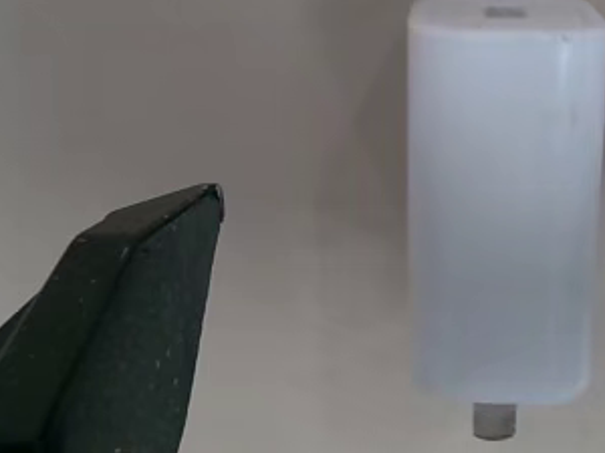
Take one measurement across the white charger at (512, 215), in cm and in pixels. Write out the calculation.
True size ~ 2.3 cm
Edge pixels: (408, 215), (597, 215)
Size in pixels = 597 - 408 = 189 px
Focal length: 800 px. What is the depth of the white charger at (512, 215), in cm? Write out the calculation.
Distance from the camera = focal length * true size / size in pixels = 800 * 2.3 / 189 = 9.7 cm
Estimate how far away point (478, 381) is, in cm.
10.0
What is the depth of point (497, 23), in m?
0.093
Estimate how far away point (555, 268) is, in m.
0.096
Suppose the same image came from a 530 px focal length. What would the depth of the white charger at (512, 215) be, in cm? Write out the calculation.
Distance from the camera = focal length * true size / size in pixels = 530 * 2.3 / 189 = 6.4 cm
